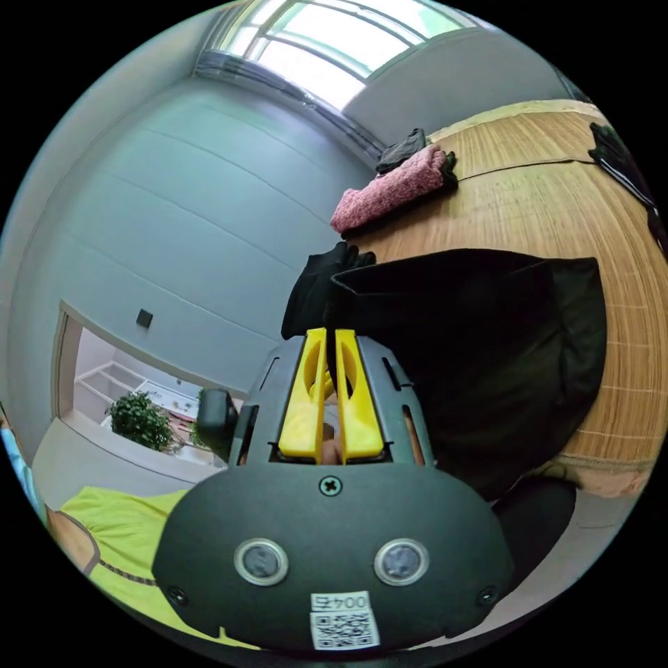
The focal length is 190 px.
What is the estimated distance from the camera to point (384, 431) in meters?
0.065

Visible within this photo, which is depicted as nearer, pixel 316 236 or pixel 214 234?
pixel 214 234

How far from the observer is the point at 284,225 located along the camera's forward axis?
1.303 meters

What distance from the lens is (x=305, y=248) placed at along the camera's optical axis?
141.0cm

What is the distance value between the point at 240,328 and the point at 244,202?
0.929 meters

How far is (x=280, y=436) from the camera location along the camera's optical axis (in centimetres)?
6.3

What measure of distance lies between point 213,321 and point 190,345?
0.723ft

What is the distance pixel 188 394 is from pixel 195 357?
4080 mm

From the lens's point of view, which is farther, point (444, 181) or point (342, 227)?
point (342, 227)

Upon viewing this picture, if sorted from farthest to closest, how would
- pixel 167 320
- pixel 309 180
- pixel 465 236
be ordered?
pixel 309 180 > pixel 167 320 > pixel 465 236

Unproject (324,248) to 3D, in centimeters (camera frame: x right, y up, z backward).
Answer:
(-9.0, 75.6, -148.9)

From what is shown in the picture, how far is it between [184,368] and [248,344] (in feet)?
1.575

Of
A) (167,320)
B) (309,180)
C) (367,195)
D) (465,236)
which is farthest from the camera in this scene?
(309,180)

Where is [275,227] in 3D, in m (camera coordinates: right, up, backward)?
(-0.449, 0.837, -1.269)

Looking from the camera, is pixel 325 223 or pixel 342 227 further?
pixel 325 223

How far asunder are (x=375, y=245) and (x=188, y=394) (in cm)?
525.5

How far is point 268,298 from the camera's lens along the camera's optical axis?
1303 mm

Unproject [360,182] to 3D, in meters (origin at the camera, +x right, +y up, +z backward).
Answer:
(0.262, 1.641, -1.630)

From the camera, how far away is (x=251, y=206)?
1.154 meters

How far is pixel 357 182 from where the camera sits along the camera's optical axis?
63.35 inches

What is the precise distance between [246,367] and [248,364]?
0.027 metres

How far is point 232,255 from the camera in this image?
114.1 centimetres

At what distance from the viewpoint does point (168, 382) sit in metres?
3.642
